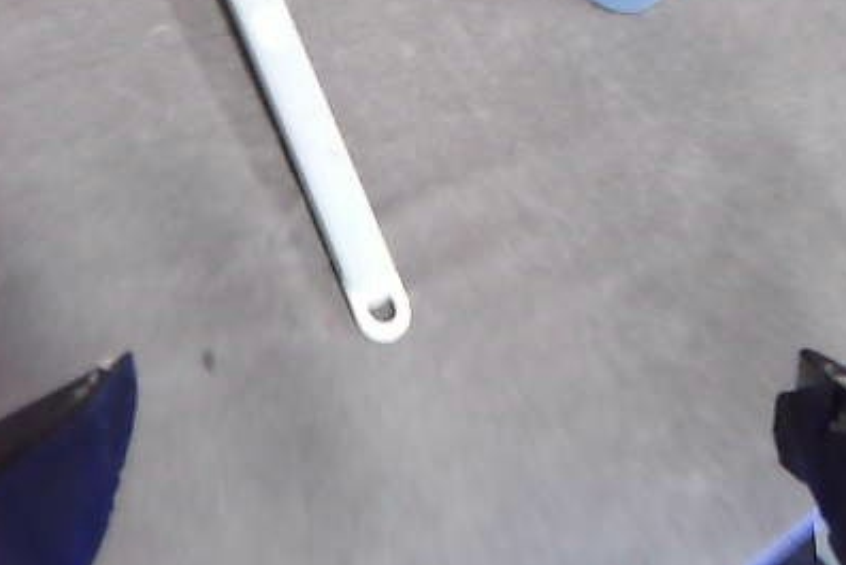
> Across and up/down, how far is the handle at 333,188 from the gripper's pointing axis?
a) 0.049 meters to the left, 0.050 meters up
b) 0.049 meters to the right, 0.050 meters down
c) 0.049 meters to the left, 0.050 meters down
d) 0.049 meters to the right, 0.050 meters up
c
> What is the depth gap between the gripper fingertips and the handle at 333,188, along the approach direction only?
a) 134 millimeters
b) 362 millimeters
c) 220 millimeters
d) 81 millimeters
c
